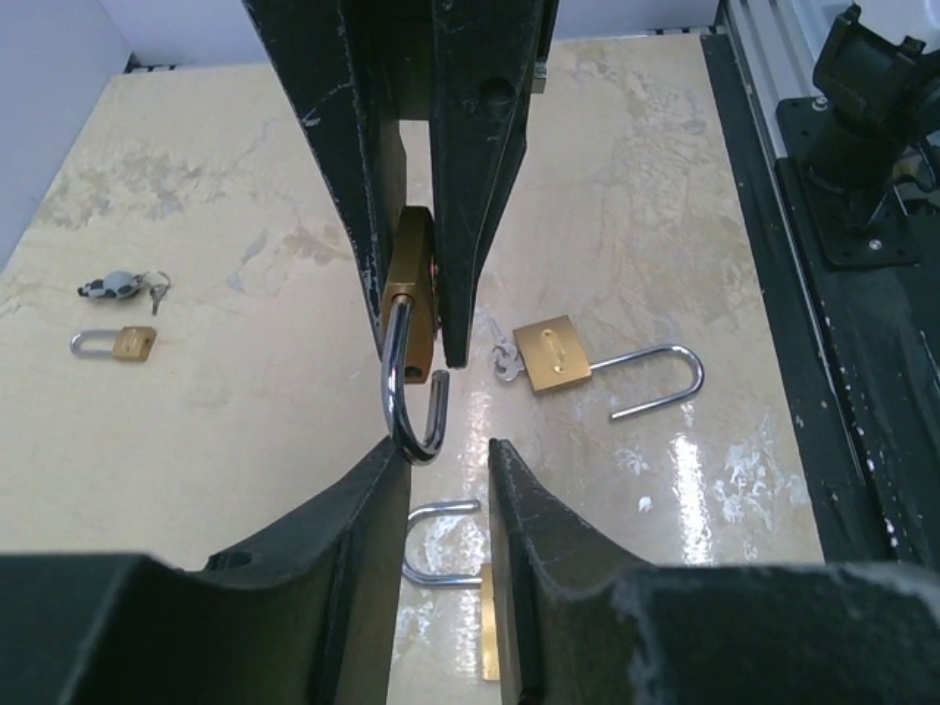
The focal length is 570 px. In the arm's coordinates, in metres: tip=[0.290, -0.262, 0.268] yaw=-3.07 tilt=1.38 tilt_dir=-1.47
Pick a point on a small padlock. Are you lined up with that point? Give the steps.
Small padlock: pixel (132, 345)
Where the gripper would land if lowered straight down: (524, 596)
Gap right in the picture: about -0.318 m
Gap up in the picture: about 0.201 m
Picture right, in the arm's axes = (cos(yaw), sin(yaw)) = (cos(-3.07), sin(-3.07)) = (-0.997, -0.072)
Picture up, in the arm's axes = (-sin(yaw), cos(yaw)) = (0.072, -0.997)
Move = gap right * picture right + gap up * picture up = -0.318 * (-0.997, -0.072) + 0.201 * (0.072, -0.997) = (0.332, -0.178) m
New position = tip + move = (0.290, -0.262) + (0.332, -0.178) = (0.622, -0.440) m
Length of the move = sqrt(0.332^2 + (-0.178)^2) = 0.377 m
Lined up (within 0.02 m)? 0.377 >= 0.02, so no
